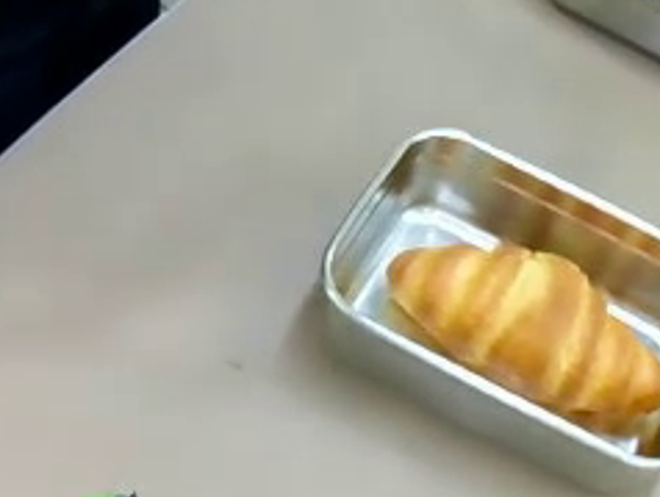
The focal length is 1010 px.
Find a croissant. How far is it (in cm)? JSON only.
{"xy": [517, 312], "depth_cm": 45.6}
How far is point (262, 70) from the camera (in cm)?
57.5
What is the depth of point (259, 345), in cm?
46.4
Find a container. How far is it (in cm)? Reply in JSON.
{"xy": [447, 187], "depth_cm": 50.5}
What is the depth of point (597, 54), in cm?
64.4
